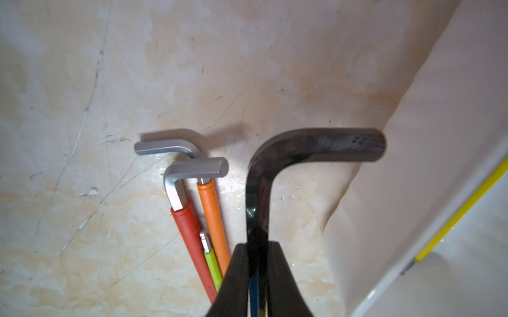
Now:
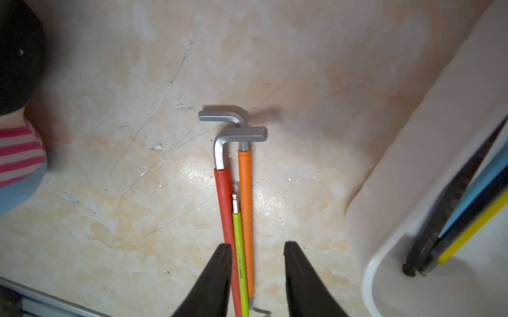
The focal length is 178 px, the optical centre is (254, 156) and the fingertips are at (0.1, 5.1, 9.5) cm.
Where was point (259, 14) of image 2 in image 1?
[192, 3]
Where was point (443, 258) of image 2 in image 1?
[421, 256]
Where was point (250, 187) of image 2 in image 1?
[220, 219]
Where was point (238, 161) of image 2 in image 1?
[199, 195]
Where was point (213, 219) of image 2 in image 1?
[184, 257]
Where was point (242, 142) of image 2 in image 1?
[198, 177]
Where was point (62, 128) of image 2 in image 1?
out of view
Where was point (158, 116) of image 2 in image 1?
[81, 155]
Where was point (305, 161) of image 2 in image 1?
[280, 180]
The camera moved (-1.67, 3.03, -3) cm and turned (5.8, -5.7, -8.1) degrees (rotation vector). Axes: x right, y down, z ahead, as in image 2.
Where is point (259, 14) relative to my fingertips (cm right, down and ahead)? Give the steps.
Same point in image 1: (192, 3)
Lens distortion: small
Without the rotation = (192, 3) rotated by (-5.8, 5.7, 8.1) degrees = (234, 30)
Shift in x = 234 - 259 = -25 px
Pixels from centre = 234 - 254 = -20 px
Depth = (focal length * move right - pixels from centre * move ahead) / shift = (178 * (-1.67) - (-20) * (-3)) / (-25) = (-297.26 - 60) / (-25) = -357.26 / (-25) = 14.3 cm
Right of the camera ≈ 0.4 cm
Down from the camera ≈ -10.7 cm
Offset = (right, down, depth) - fingertips = (0.4, -10.7, 14.3) - (0.1, 5.1, 9.5) = (0.3, -15.8, 4.8) cm
Between the fingers? no
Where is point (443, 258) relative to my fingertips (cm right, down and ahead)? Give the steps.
Same point in image 1: (421, 256)
Lens distortion: small
Without the rotation = (421, 256) rotated by (-5.8, 5.7, 8.1) degrees = (452, 323)
Shift in y = 323 - 258 = 65 px
Pixels from centre = 323 - 156 = 167 px
Depth = (focal length * move down - pixels from centre * move ahead) / shift = (178 * 3.03 - 167 * (-3)) / 65 = (539.34 - (-501)) / 65 = 1040.34 / 65 = 16.0 cm
Right of the camera ≈ 17.1 cm
Down from the camera ≈ 8.6 cm
Offset = (right, down, depth) - fingertips = (17.1, 8.6, 16.0) - (0.1, 5.1, 9.5) = (17.0, 3.5, 6.5) cm
Between the fingers? no
